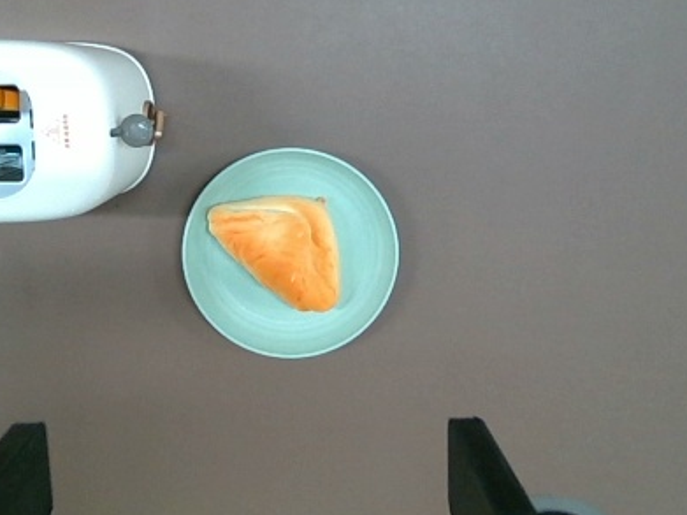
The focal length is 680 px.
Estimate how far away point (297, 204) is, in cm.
61.8
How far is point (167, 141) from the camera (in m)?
0.634
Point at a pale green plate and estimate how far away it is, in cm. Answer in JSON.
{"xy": [371, 262], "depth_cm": 64.1}
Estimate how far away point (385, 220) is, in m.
0.630
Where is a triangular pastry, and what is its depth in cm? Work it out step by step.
Position in the image: (282, 252)
Endpoints: (229, 253), (339, 253)
Size in pixels = 339 - 229 = 110 px
Physical size: about 10.1 cm
Distance = focal length * physical size / size in pixels = 680 * 10.1 / 110 = 62.4 cm
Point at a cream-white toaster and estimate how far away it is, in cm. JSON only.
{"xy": [88, 136], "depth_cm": 47.3}
